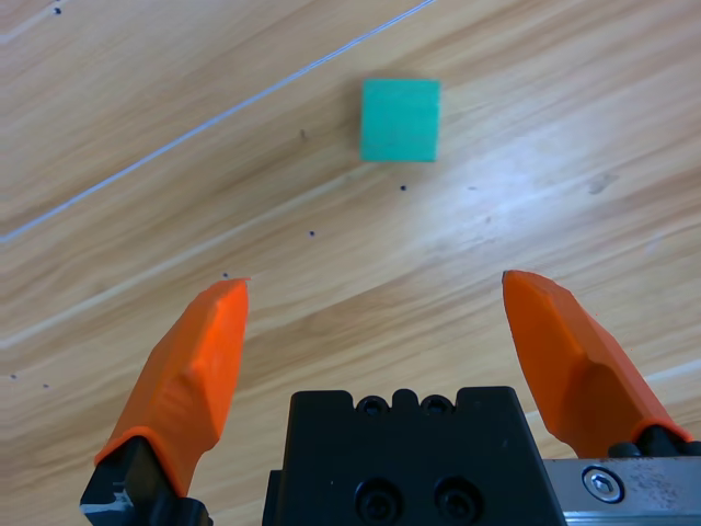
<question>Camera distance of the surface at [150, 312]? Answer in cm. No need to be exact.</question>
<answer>About 32 cm.</answer>
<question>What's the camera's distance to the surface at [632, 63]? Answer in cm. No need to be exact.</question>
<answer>About 24 cm.</answer>
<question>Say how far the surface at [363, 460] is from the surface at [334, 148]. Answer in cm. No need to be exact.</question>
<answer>About 23 cm.</answer>
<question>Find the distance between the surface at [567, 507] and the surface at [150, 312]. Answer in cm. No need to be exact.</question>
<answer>About 31 cm.</answer>
